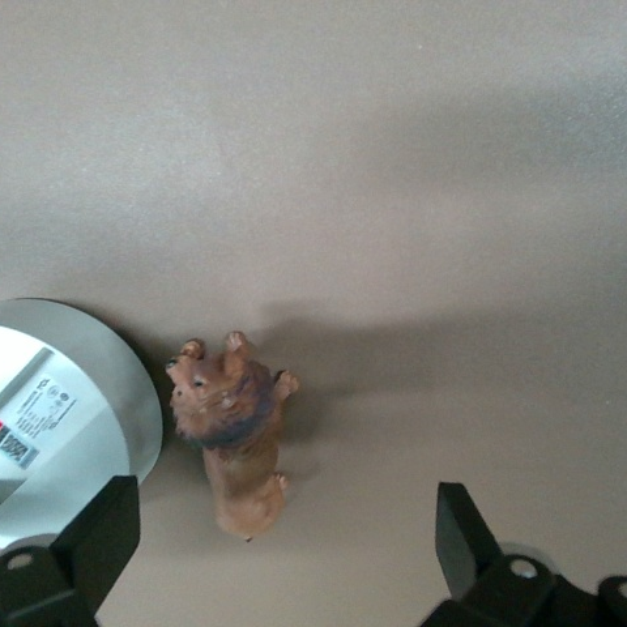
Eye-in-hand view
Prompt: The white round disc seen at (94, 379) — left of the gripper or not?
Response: Yes.

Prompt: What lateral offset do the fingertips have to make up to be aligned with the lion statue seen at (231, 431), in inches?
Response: For the lion statue seen at (231, 431): 0.7 in to the left.

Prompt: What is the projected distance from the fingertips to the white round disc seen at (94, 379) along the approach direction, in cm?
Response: 5.0 cm along the approach axis.

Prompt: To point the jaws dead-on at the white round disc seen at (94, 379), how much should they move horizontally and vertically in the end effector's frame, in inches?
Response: The sideways and vertical offset from the gripper's axis to the white round disc seen at (94, 379) is 3.3 in to the left and 1.3 in up.

